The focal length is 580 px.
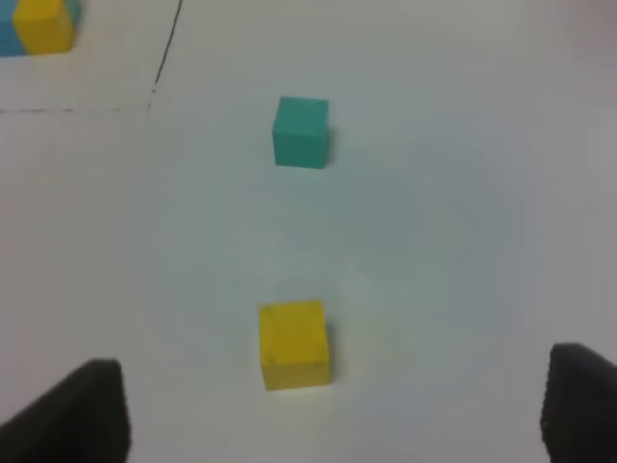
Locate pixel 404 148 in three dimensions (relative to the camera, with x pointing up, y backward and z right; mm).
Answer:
(66, -443, 75)

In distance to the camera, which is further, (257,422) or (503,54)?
(503,54)

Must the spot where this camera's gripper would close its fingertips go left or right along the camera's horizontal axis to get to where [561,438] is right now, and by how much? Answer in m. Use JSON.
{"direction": "right", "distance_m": 0.044}

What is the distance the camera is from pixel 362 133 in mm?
454

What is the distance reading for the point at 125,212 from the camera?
0.412 m

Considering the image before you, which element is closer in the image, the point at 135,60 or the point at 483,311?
the point at 483,311

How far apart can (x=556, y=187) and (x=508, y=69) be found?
13.3 cm

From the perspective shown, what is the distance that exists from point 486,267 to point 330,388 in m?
0.130

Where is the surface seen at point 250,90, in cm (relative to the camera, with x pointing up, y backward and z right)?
(12.2, -48.8, -4.7)

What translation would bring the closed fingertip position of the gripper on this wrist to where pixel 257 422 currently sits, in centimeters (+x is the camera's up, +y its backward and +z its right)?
(-7.2, -20.2, -3.1)

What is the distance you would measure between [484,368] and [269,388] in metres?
0.123

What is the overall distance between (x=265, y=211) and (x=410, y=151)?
0.121 metres

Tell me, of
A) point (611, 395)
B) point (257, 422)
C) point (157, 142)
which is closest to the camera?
point (611, 395)

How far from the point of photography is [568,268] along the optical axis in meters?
0.374

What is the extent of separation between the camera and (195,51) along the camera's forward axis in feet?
1.714

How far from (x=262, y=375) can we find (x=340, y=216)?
0.135m

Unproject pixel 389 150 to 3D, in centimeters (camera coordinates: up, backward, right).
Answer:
(6.4, -44.1, 6.3)

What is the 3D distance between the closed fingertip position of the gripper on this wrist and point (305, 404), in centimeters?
21.7

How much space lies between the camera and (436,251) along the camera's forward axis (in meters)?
0.385

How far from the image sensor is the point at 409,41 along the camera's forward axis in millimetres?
521

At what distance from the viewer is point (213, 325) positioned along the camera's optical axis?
35.7 centimetres

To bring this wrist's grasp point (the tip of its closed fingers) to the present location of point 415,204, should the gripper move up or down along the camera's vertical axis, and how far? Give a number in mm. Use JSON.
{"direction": "up", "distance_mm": 53}

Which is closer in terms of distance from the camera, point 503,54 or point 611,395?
point 611,395

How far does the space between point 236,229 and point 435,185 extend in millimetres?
146

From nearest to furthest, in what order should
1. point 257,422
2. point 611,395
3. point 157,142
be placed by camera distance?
point 611,395
point 257,422
point 157,142

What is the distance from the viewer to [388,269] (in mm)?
377

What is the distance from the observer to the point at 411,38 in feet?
1.719
